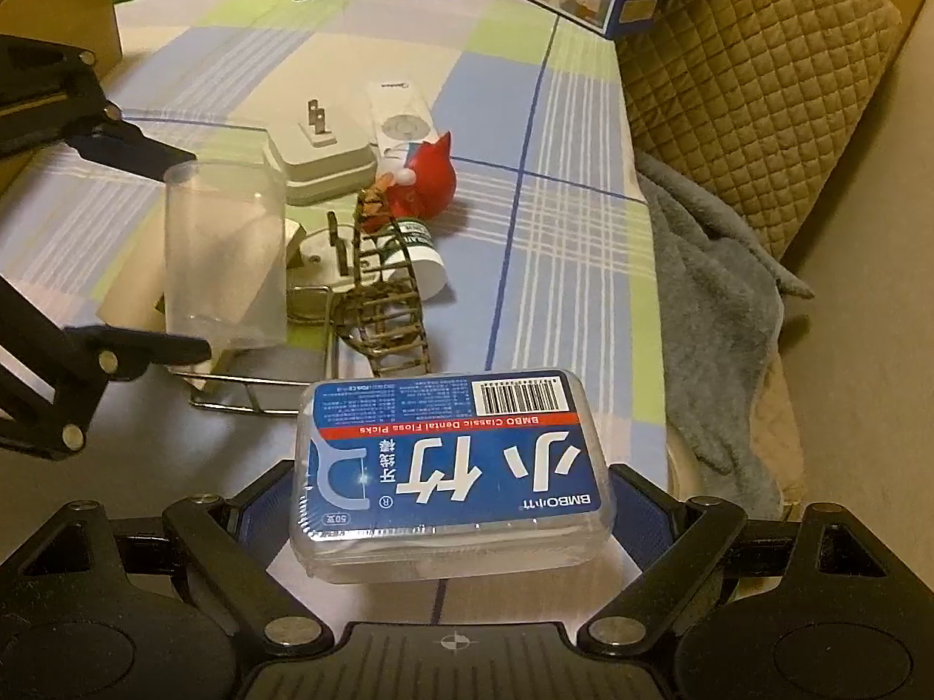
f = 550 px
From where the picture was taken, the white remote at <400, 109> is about 36.3 centimeters away.
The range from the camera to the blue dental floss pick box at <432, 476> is 12.7 centimeters.
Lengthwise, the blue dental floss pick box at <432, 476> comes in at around 7.5 centimeters.
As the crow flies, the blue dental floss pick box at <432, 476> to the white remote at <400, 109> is 30.6 centimeters.
